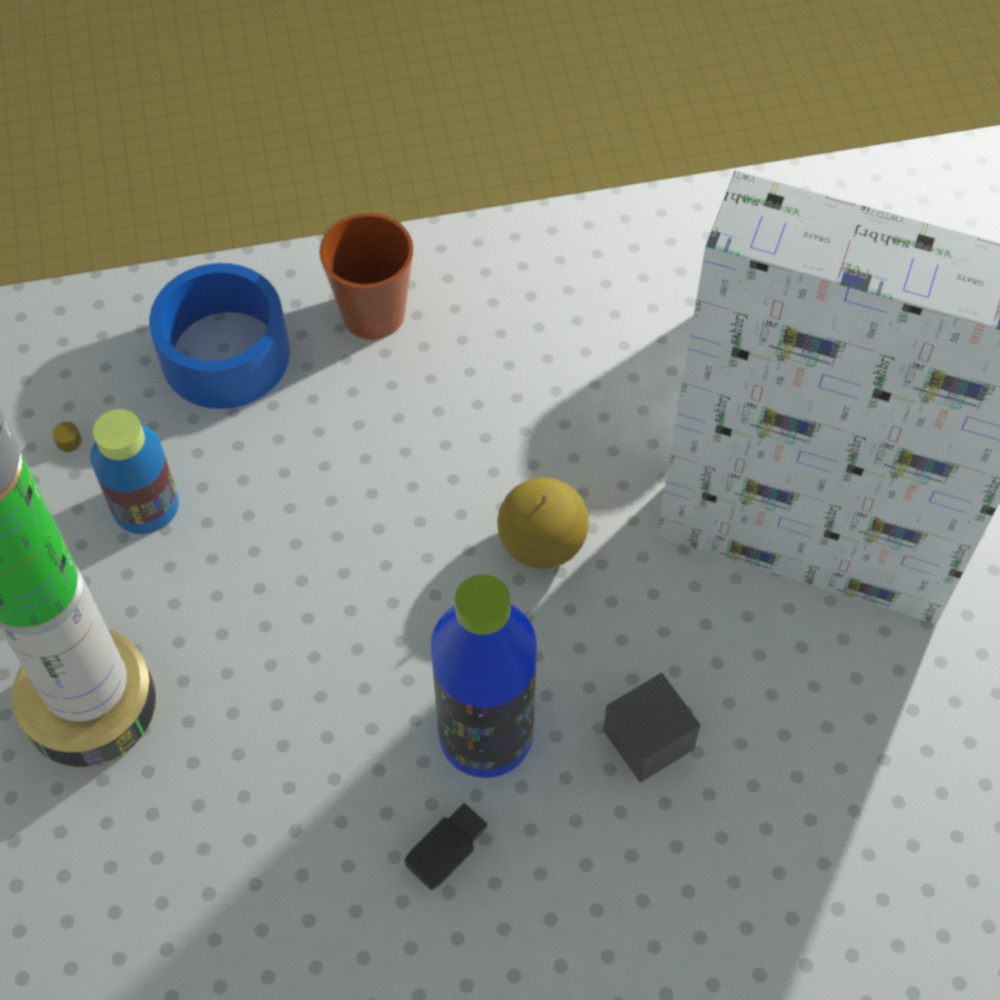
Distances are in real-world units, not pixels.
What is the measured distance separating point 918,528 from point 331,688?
1.257ft

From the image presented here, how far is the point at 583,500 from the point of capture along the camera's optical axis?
114.9 cm

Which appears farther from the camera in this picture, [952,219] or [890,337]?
[952,219]

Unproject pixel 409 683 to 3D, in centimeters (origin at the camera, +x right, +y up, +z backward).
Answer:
(-5.9, -11.9, -108.2)

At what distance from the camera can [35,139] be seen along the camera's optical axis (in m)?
2.487

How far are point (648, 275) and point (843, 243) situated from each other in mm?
389

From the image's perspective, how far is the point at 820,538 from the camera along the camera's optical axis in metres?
1.063

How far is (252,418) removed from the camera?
118.3cm

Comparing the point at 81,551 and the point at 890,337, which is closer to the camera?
the point at 890,337

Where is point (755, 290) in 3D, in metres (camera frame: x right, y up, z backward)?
(0.134, 0.110, -0.878)

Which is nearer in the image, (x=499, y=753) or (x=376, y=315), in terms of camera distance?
(x=499, y=753)

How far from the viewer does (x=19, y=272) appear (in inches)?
93.10

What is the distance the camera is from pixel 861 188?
128.6 cm

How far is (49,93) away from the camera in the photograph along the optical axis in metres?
2.533

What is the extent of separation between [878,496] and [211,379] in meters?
0.460

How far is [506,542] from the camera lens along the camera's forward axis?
3.594 ft

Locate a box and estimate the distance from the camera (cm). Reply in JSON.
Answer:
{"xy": [839, 397], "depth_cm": 93.1}

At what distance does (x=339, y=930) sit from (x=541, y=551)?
26.9cm
